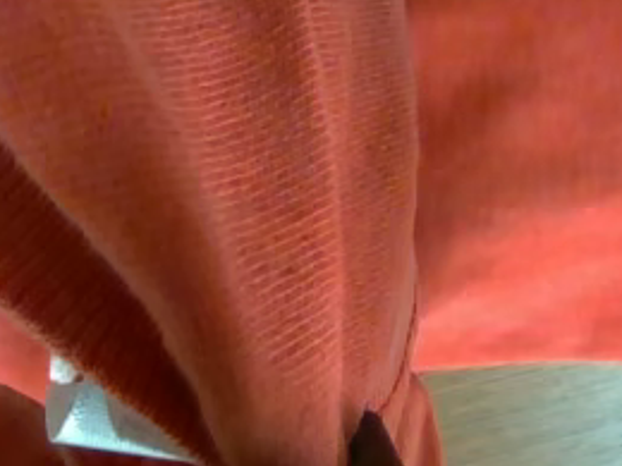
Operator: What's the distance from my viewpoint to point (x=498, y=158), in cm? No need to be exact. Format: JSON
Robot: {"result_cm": 19}
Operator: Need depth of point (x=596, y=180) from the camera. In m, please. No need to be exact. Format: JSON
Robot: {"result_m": 0.19}
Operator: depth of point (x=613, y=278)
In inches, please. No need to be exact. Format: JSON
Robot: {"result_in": 8}
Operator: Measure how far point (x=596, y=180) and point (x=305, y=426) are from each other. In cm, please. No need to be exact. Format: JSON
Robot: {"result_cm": 14}
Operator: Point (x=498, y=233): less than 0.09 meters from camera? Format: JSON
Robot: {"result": false}
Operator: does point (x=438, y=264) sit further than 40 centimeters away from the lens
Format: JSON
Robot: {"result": false}
